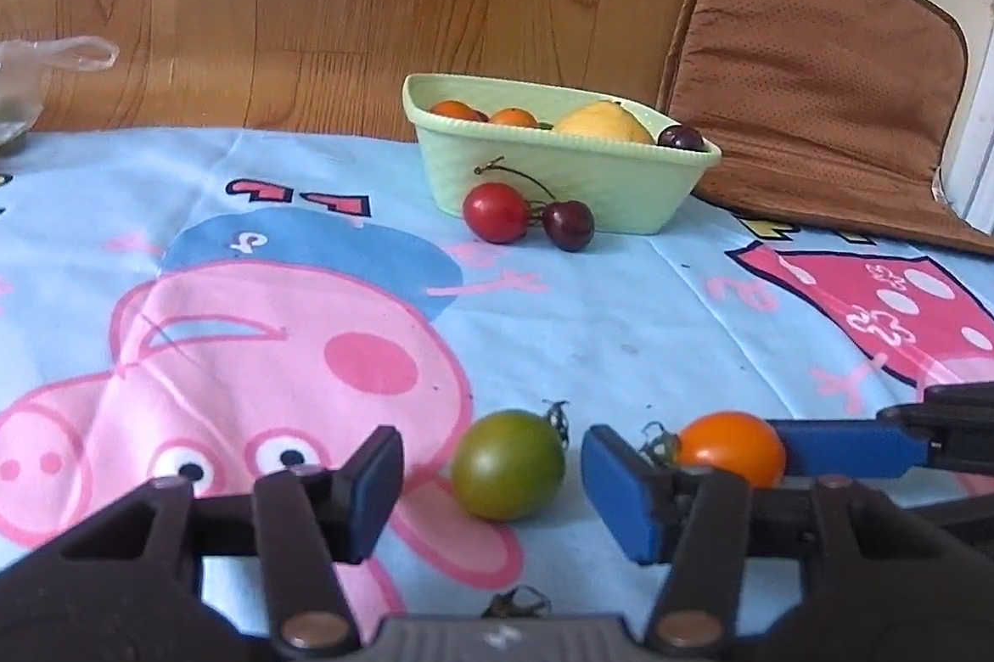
How wide should I open the fingers to get around the green tomato?
Answer: 2.8 centimetres
Hey, which is nearer the camera, the tabletop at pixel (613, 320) or the green tomato?
Answer: the green tomato
